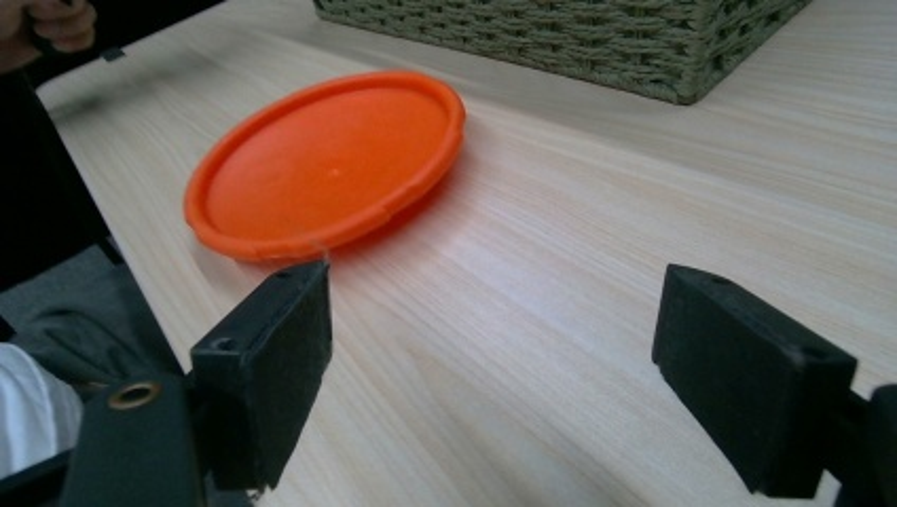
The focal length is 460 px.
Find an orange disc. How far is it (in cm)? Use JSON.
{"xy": [341, 153], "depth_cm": 25.3}
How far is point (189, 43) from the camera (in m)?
0.50
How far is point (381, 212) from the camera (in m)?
0.19
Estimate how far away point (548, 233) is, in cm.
19.0
